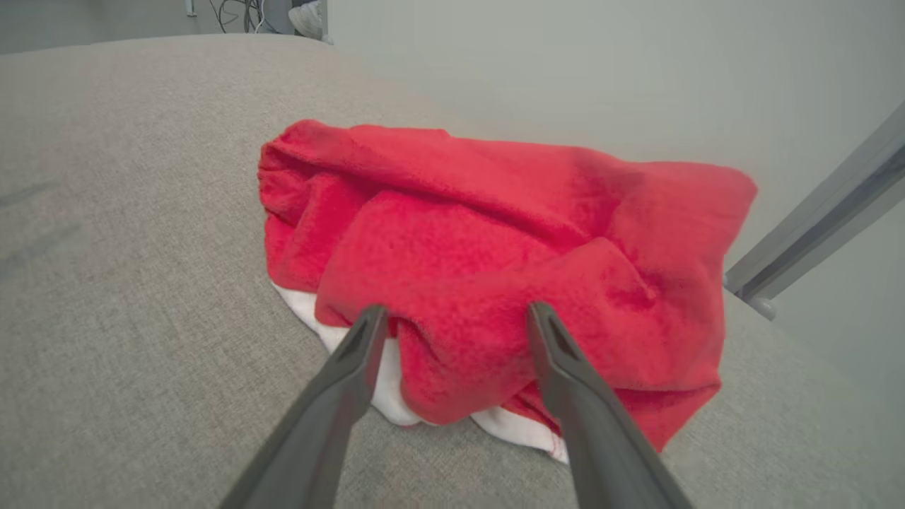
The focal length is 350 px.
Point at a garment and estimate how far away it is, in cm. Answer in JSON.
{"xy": [495, 255], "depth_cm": 13.0}
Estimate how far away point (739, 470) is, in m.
0.149
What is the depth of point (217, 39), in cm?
38.2
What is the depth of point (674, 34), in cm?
41.6
